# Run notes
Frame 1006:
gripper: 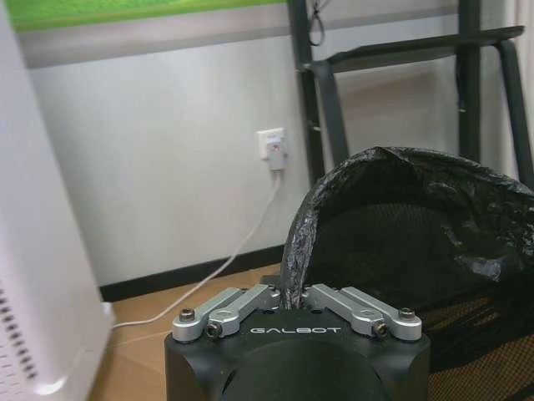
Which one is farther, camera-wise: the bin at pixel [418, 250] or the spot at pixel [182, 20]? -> spot at pixel [182, 20]
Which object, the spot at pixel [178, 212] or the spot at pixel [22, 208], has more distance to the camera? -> spot at pixel [178, 212]
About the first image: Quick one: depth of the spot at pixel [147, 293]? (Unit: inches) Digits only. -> 40.3
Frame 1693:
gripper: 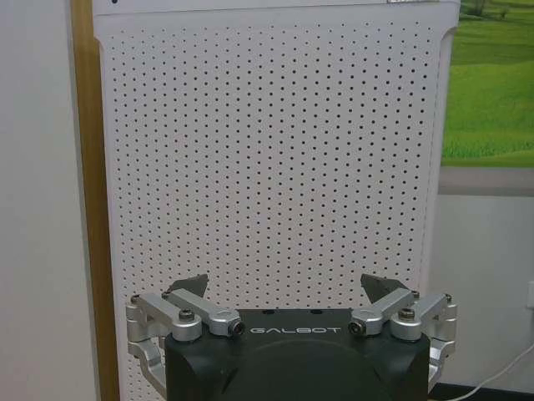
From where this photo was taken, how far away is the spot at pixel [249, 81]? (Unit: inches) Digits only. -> 19.6
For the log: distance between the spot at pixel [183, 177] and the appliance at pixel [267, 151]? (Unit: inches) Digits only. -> 5.7
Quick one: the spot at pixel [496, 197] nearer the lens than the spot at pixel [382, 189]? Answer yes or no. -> No.
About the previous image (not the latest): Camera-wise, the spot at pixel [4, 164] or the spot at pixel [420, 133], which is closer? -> spot at pixel [4, 164]
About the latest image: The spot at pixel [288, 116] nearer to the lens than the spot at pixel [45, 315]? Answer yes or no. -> Yes.
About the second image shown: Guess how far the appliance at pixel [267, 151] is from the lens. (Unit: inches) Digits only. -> 20.2
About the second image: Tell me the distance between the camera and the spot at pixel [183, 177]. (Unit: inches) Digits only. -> 21.2
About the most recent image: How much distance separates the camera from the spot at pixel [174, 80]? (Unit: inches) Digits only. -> 20.3
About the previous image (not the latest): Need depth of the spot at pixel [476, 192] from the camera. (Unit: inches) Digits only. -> 9.8
